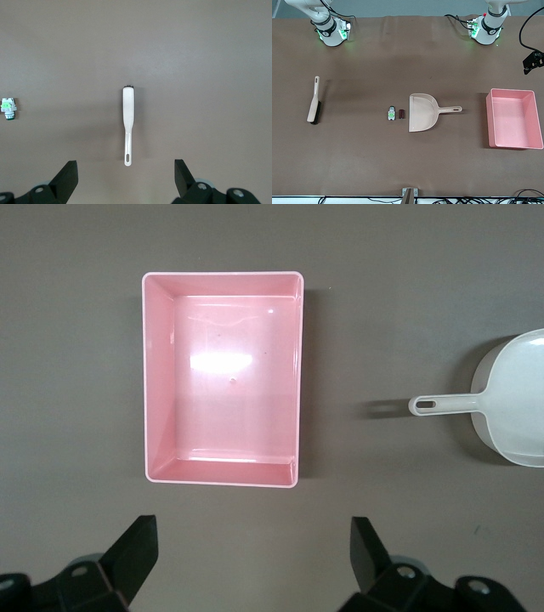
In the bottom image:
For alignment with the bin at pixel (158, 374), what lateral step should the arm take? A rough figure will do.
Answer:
left by 19 centimeters
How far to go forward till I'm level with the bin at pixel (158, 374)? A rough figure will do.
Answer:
40 centimeters
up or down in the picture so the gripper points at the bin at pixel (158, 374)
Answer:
up
